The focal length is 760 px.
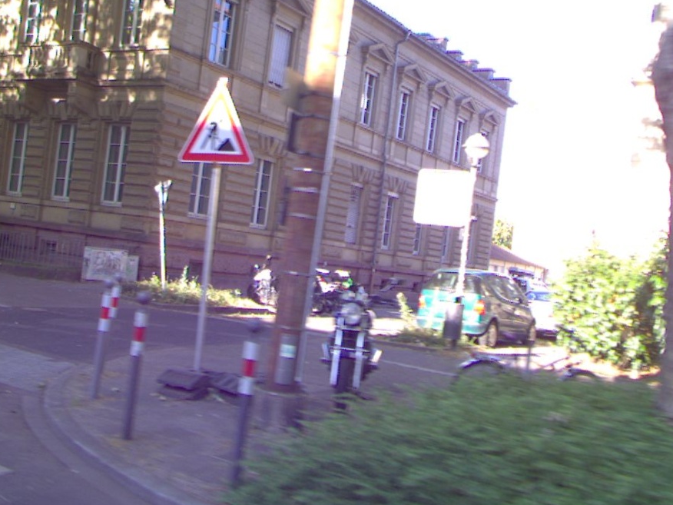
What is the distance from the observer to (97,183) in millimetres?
21811

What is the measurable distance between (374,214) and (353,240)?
1411 mm

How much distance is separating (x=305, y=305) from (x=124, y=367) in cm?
323

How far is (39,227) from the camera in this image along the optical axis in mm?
22518

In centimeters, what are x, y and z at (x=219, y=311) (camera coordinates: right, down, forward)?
(-274, 133, 1757)

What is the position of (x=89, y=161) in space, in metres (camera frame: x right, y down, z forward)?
(-7.09, -2.51, 21.74)

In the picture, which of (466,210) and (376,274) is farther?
(376,274)

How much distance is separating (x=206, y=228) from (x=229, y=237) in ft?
2.81

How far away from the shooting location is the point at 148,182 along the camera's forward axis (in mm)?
20515

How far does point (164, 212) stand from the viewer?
20.8 metres

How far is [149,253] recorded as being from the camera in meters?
20.5

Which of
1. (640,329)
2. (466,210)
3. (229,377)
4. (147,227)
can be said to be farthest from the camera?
(147,227)

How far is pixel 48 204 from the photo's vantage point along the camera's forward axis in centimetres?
2275

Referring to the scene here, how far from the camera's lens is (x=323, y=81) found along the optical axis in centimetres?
629

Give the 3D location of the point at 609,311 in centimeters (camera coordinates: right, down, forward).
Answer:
(424, 89, 1181)

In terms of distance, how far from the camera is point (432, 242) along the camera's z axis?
34174mm

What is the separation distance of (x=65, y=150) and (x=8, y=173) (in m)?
2.28

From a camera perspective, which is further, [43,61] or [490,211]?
[490,211]

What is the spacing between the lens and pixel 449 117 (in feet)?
113

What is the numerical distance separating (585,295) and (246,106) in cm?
1405

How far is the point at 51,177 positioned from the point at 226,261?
5.86 meters

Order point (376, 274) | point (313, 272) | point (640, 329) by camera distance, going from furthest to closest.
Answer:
point (376, 274)
point (640, 329)
point (313, 272)

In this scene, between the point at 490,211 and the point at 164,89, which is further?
the point at 490,211
